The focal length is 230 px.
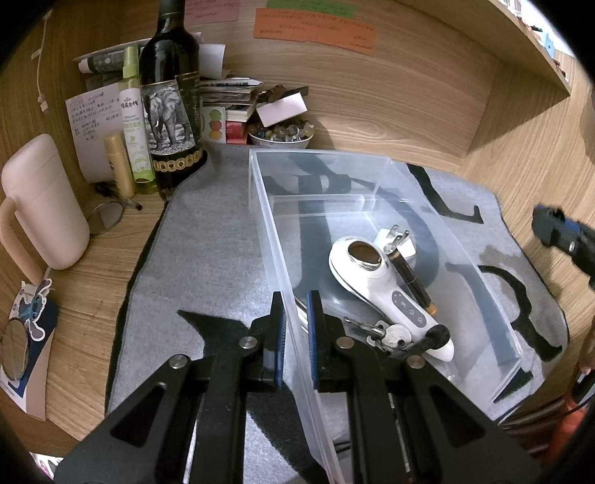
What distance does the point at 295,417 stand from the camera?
125 mm

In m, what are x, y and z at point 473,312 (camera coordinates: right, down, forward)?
(0.156, 0.063, 0.150)

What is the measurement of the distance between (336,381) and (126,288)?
0.702ft

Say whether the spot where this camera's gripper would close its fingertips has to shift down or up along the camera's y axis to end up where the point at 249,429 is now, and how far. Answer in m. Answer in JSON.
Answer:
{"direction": "down", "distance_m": 0.095}

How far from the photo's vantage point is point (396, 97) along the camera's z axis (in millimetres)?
357

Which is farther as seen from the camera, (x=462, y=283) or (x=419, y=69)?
(x=419, y=69)

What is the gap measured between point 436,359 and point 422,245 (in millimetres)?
112

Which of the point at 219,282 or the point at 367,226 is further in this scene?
the point at 367,226

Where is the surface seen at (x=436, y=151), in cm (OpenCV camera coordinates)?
(33.2, -21.3, 44.3)

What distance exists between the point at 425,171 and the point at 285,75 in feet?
1.08

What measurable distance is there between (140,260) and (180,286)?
0.07 meters

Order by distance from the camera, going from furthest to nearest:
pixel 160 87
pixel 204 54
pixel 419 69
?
pixel 419 69
pixel 204 54
pixel 160 87

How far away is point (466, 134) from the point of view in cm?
40.0

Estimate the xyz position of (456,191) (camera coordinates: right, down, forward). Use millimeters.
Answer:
(322, -100, 375)

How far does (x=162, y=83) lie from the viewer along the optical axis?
0.519 feet

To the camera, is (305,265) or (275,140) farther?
(275,140)

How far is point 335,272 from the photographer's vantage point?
0.609 ft

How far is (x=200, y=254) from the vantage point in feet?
0.69

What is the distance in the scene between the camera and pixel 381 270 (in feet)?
0.58

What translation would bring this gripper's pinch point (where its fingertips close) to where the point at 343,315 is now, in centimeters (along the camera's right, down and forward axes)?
(3.9, 2.9, 5.6)

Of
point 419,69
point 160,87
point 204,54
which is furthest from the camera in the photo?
point 419,69

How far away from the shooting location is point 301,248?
0.759 ft

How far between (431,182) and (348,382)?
430 mm

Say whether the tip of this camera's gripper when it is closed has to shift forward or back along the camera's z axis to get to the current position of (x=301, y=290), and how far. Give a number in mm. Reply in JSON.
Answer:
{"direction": "forward", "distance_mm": 68}

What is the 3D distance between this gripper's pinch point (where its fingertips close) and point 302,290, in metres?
0.07

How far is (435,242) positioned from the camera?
18.8cm

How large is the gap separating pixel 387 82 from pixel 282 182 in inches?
12.62
